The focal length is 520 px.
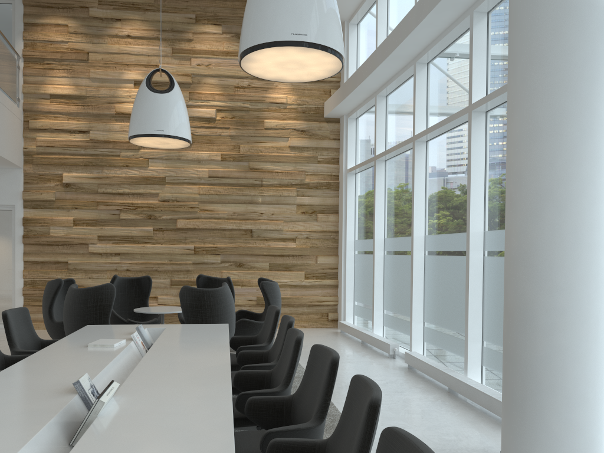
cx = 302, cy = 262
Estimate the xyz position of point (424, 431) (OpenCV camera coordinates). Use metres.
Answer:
(1.06, 1.46, 4.54)

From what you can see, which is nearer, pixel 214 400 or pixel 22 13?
pixel 214 400

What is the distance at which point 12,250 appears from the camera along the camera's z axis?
1015 cm

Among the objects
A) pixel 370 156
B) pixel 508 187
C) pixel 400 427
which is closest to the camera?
pixel 508 187

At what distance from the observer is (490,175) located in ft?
18.7

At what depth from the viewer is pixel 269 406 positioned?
3272 millimetres

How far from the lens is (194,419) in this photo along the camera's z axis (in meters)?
2.50

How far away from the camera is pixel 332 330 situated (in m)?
10.5

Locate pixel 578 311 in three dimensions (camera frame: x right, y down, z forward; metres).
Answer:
(1.76, 0.31, 3.33)

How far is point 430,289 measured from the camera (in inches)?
283

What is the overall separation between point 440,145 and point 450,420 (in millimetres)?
3662

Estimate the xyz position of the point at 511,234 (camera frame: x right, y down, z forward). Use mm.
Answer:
(1443, -195, 3610)

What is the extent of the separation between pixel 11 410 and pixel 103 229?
8083mm

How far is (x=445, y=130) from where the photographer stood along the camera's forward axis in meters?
6.70

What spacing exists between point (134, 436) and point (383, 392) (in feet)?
13.0

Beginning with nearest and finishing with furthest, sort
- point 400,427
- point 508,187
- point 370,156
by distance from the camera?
point 508,187 < point 400,427 < point 370,156

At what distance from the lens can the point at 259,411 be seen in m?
3.26

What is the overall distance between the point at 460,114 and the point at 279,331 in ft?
10.9

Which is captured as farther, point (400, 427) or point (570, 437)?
point (400, 427)

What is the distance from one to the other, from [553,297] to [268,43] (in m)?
2.71

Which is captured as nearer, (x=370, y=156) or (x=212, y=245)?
(x=370, y=156)

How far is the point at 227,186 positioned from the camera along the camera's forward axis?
34.3 feet

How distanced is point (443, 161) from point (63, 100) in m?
7.42
